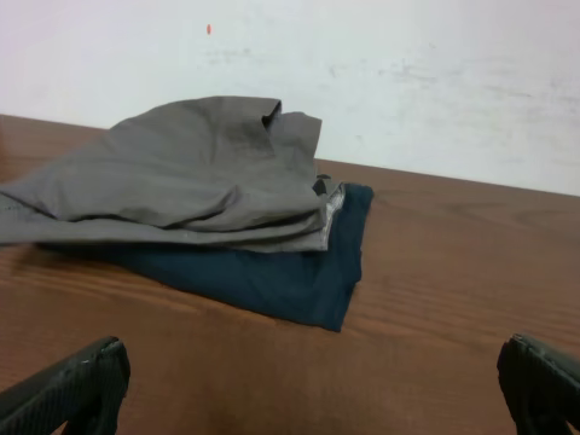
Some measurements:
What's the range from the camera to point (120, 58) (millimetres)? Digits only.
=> 579
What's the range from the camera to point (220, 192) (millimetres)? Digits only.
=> 290
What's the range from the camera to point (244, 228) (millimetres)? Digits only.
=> 295
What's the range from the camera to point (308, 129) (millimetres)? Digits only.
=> 463
